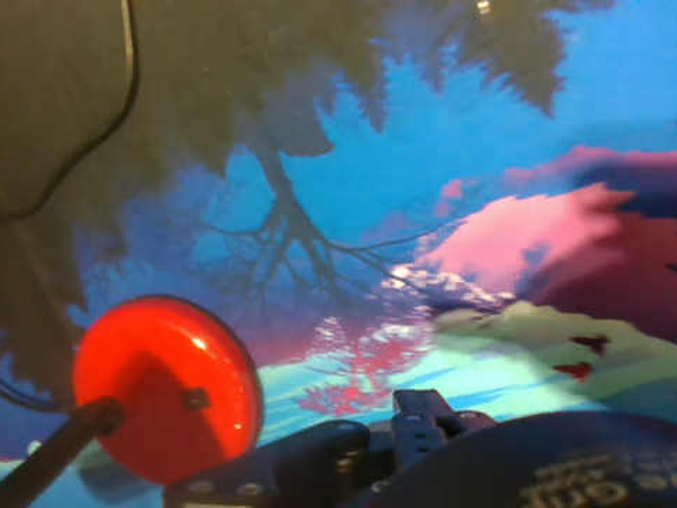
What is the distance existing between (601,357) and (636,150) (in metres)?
0.116

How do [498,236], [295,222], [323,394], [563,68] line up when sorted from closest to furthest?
[563,68], [498,236], [295,222], [323,394]

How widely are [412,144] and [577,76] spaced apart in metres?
0.090

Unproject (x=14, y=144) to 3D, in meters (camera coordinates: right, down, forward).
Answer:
(-0.227, -0.077, 0.440)

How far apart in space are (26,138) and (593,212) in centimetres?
36.8

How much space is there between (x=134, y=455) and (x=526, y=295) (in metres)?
0.292

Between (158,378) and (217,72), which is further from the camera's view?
(158,378)

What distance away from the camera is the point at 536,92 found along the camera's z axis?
0.338 metres

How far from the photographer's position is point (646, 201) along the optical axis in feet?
1.108

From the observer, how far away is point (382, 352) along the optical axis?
1.324ft

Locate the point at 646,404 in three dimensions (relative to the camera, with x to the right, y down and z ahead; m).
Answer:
(0.172, 0.084, 0.366)

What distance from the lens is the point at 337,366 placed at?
0.415 m

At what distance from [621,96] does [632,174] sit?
40 millimetres

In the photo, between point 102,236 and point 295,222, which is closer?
point 295,222

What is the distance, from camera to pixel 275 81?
37.6 cm

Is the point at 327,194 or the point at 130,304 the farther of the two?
the point at 130,304

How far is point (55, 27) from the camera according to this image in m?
0.407

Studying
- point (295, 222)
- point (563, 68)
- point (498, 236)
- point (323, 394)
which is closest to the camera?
point (563, 68)

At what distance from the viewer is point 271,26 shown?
1.208 feet

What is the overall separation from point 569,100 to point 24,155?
35.4 cm

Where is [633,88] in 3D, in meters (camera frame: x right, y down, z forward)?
(0.146, -0.082, 0.325)

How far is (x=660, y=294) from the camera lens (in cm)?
34.8

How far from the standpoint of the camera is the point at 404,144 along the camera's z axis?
1.196ft
